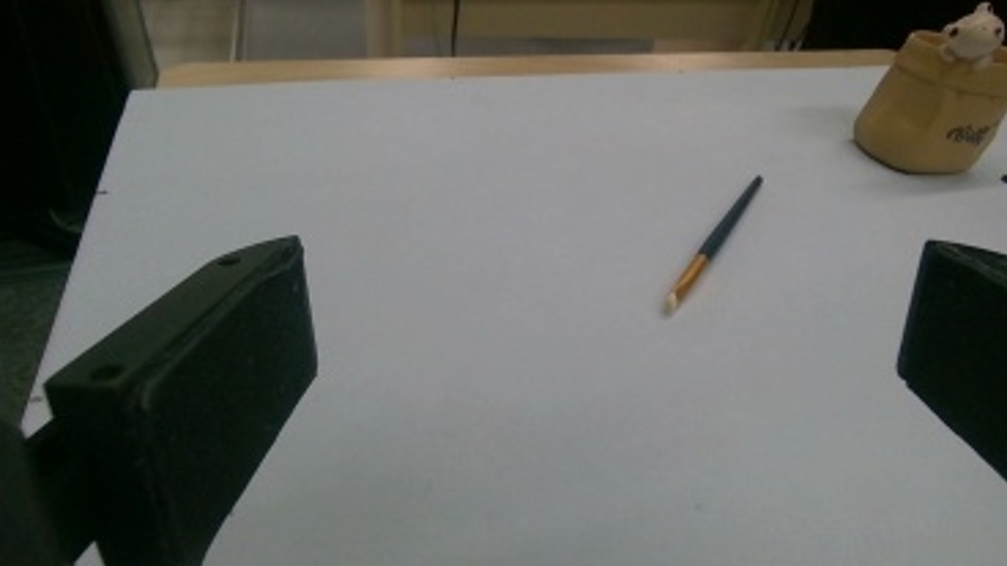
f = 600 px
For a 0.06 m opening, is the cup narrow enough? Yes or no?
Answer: No.
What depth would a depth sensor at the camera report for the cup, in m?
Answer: 0.373
